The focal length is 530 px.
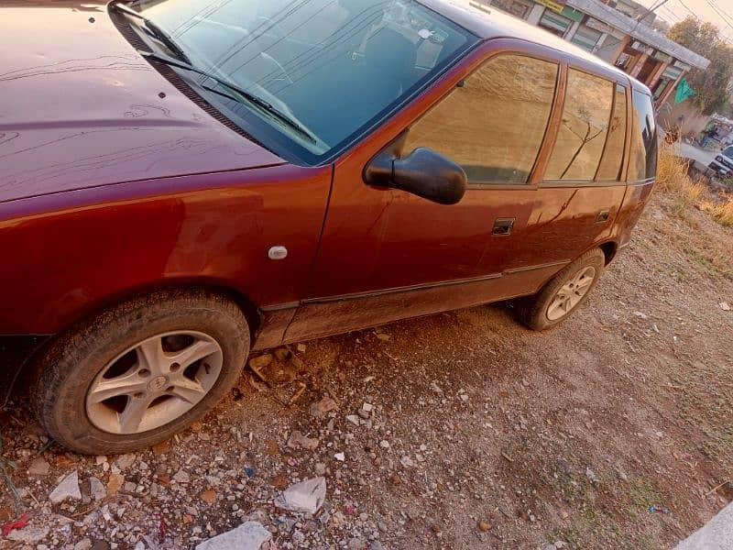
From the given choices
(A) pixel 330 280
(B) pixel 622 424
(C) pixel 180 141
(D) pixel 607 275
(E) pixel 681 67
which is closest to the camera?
(C) pixel 180 141

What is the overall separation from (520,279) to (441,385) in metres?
0.82

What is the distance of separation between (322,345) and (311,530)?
1089 millimetres

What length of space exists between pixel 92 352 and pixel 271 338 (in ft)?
2.45

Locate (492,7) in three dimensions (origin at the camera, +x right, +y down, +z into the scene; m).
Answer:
(0.78, -1.66, 3.30)

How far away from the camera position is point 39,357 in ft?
5.61

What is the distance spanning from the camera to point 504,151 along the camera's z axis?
252 centimetres

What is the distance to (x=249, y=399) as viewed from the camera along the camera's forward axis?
2541mm

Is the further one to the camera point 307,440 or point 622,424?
point 622,424

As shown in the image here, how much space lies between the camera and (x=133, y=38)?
2.36 meters

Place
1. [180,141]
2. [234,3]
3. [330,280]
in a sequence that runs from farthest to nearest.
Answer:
1. [234,3]
2. [330,280]
3. [180,141]

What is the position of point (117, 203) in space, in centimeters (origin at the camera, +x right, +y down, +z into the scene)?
(-71, -21, 153)

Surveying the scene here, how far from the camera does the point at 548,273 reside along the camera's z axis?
3490 millimetres

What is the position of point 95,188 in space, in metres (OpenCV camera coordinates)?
(-0.77, -0.25, 1.52)

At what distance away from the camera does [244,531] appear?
1988mm

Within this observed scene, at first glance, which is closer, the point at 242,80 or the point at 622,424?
the point at 242,80

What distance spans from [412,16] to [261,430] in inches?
78.3

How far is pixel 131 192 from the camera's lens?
5.08ft

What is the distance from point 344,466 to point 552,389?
1764 mm

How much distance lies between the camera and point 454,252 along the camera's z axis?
2557 mm

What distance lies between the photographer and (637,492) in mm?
3021

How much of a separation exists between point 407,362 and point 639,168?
2.07m

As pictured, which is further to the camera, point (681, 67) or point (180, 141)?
point (681, 67)
